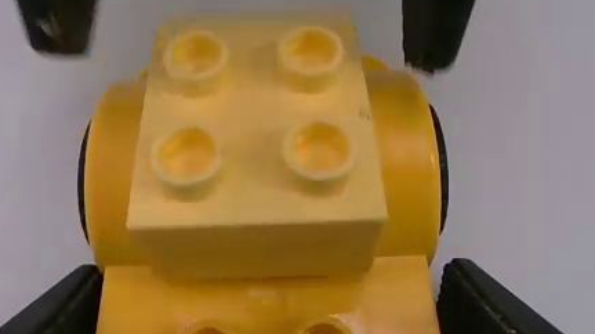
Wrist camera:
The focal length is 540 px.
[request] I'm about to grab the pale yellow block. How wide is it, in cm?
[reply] 3.3 centimeters
